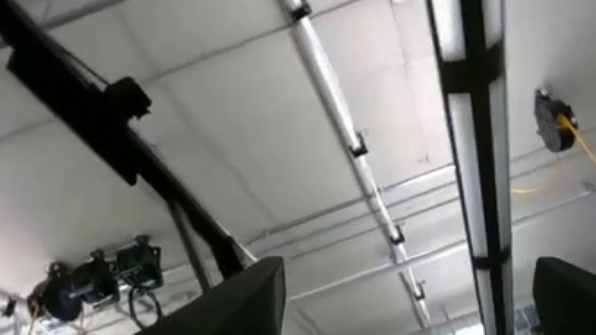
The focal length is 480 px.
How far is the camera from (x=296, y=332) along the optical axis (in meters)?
4.14

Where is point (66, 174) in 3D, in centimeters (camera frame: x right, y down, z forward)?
(-121.8, 4.5, 269.6)

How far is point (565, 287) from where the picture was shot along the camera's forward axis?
0.08m

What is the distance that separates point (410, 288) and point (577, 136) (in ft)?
6.41

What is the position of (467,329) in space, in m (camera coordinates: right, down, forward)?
(1.479, 1.418, 3.893)

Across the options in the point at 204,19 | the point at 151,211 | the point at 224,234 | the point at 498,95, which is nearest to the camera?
the point at 224,234

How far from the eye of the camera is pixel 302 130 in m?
2.56

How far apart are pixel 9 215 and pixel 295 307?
2.06m

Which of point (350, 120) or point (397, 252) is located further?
point (397, 252)

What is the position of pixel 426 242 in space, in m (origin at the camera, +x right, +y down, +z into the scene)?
(0.961, 0.555, 3.405)

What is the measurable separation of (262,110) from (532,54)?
1408 mm

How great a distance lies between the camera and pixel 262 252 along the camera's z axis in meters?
3.31

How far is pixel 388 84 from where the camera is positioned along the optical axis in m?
2.37

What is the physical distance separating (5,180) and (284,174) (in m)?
1.46

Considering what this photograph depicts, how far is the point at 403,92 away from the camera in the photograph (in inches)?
95.05

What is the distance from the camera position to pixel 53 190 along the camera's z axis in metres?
2.77

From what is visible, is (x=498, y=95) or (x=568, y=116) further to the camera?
(x=568, y=116)

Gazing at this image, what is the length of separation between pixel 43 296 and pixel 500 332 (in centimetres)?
289.8

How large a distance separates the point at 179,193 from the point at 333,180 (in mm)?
2023

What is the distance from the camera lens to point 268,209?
3.00 meters

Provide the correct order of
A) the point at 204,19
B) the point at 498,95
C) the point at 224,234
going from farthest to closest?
the point at 204,19 → the point at 498,95 → the point at 224,234

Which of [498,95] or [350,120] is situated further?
[350,120]

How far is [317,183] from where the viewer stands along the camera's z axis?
9.410 feet
